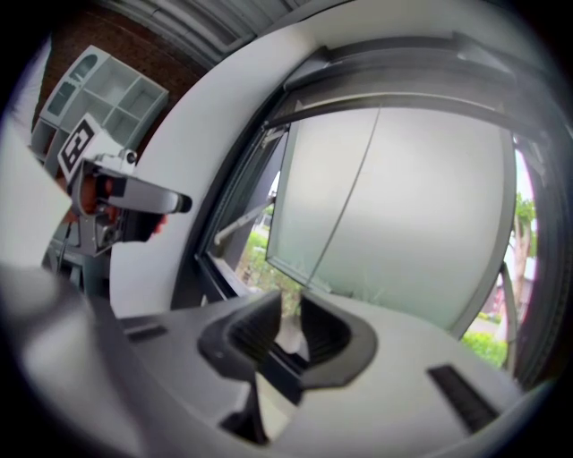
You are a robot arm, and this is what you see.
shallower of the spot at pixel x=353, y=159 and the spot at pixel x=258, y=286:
the spot at pixel x=353, y=159
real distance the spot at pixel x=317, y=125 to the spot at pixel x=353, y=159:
232 millimeters
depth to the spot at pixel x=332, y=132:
446 millimeters
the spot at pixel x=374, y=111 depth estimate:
337 millimeters
